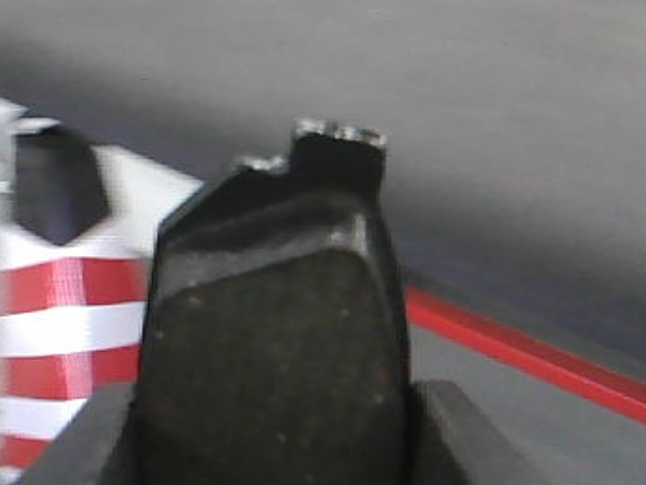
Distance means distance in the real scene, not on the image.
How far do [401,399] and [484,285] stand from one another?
542 mm

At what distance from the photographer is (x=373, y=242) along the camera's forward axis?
0.117 meters

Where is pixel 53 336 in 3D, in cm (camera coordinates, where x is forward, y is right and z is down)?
(109.7, -32.3, 11.2)

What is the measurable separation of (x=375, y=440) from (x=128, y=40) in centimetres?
78.4

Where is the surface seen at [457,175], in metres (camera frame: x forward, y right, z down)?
(0.678, 0.098, -0.049)

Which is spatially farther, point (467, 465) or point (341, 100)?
point (341, 100)

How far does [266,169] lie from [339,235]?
0.015m

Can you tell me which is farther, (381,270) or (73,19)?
(73,19)

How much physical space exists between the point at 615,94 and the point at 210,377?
2.336 ft

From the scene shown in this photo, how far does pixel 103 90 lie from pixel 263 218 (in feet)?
2.378

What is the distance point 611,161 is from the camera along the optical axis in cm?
68.7

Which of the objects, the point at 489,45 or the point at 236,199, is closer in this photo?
the point at 236,199

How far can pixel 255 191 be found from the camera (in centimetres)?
12.3

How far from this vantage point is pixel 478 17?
0.886 metres

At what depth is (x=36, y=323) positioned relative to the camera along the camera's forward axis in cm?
110.5

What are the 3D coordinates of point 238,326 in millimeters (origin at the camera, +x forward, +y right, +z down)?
(114, -10, 10)

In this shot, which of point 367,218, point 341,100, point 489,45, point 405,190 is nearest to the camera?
point 367,218

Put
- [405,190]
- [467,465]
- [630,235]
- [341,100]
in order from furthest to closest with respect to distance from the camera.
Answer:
[341,100]
[405,190]
[630,235]
[467,465]

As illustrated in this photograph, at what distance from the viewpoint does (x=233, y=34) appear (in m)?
0.861

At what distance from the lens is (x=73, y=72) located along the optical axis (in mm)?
825

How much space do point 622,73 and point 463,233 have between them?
25.2 cm

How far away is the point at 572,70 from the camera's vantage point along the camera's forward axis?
803 mm

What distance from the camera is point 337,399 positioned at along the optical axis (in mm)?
117
